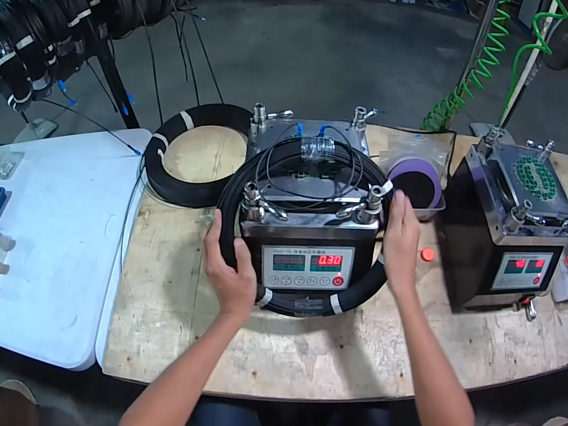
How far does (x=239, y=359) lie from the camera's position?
1.972 feet

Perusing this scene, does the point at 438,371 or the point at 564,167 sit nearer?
the point at 438,371

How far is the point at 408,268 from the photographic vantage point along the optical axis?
46.5 centimetres

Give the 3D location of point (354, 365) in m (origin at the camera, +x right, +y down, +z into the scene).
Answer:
(0.143, 0.298, 0.597)

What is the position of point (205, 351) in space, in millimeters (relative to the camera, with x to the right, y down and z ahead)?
(-110, 197, 437)

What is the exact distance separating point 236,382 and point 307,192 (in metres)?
0.383

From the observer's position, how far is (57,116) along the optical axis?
7.397 ft

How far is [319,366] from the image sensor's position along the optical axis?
0.598 m

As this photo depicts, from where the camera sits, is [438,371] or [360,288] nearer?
[438,371]

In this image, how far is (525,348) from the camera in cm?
58.8

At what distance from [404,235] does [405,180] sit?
0.970 feet

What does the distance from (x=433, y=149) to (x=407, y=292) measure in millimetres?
406

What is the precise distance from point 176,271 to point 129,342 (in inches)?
7.47

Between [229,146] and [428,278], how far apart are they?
2.020 ft

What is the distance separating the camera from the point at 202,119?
92.7 centimetres

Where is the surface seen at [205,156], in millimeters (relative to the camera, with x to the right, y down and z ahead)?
(-212, -155, 877)

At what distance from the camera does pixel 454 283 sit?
66.8 centimetres

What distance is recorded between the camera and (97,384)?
1304mm

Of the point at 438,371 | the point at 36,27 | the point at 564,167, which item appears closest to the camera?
the point at 438,371

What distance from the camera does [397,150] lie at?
73.0cm

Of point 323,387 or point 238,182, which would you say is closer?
point 238,182

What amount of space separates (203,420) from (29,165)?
40.32 inches

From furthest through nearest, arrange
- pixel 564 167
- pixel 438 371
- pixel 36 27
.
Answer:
pixel 564 167 → pixel 36 27 → pixel 438 371
